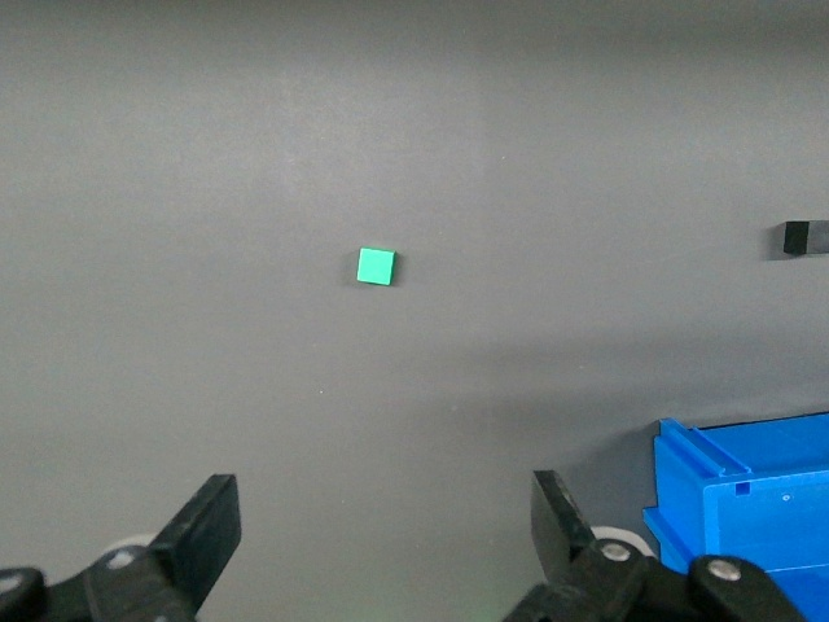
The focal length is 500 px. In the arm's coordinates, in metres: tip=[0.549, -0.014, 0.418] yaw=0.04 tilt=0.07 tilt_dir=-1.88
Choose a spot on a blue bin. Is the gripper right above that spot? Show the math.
Blue bin: pixel (741, 489)
Going straight down, the gripper lands at: (418, 315)
Gap right in the picture ≈ 0.300 m
Gap up in the picture ≈ -0.145 m
Picture right, in the arm's axes = (cos(yaw), sin(yaw)) = (cos(0.04), sin(0.04)) = (0.999, 0.040)
Picture up, in the arm's axes = (-sin(yaw), cos(yaw)) = (-0.040, 0.999)
Move = gap right × picture right + gap up × picture up = 0.300 × (0.999, 0.040) + (-0.145) × (-0.040, 0.999) = (0.305, -0.133) m
Target = tip + move = (0.549, -0.014) + (0.305, -0.133) = (0.854, -0.147) m
Length of the move = √(0.305² + (-0.133)²) = 0.333 m
Lined up (within 0.02 m)? 0.333 ≥ 0.02, so no
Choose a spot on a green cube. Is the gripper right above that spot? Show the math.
Green cube: pixel (376, 266)
Going straight down, the gripper lands at: (418, 315)
Gap right in the picture ≈ -0.046 m
Gap up in the picture ≈ 0.058 m
Picture right, in the arm's axes = (cos(yaw), sin(yaw)) = (cos(0.04), sin(0.04)) = (0.999, 0.040)
Picture up, in the arm's axes = (-sin(yaw), cos(yaw)) = (-0.040, 0.999)
Move = gap right × picture right + gap up × picture up = -0.046 × (0.999, 0.040) + 0.058 × (-0.040, 0.999) = (-0.048, 0.056) m
Target = tip + move = (0.549, -0.014) + (-0.048, 0.056) = (0.501, 0.042) m
Length of the move = √((-0.048)² + 0.056²) = 0.074 m
Lined up (within 0.02 m)? 0.074 ≥ 0.02, so no
